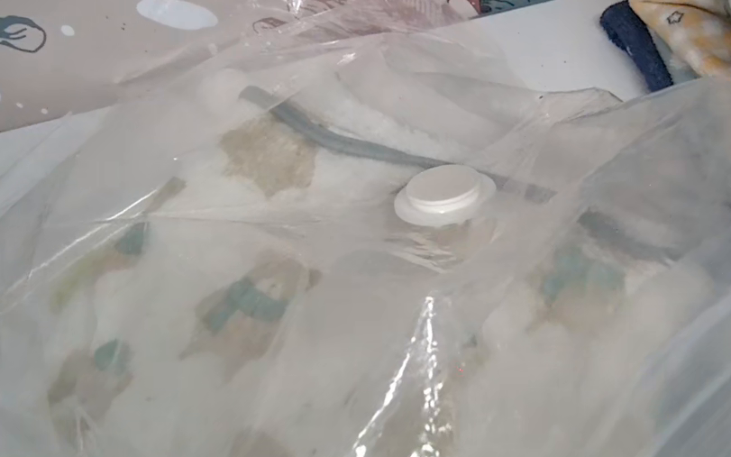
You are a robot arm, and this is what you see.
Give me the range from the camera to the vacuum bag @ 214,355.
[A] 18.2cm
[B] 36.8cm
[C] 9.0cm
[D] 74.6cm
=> [B] 36.8cm
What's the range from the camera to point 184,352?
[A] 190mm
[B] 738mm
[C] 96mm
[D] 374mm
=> [D] 374mm
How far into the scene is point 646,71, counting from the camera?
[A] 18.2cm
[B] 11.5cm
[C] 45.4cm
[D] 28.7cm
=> [C] 45.4cm
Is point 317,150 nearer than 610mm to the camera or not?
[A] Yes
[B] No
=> [A] Yes
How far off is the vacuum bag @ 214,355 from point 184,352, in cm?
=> 1.8cm
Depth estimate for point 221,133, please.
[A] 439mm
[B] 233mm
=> [A] 439mm
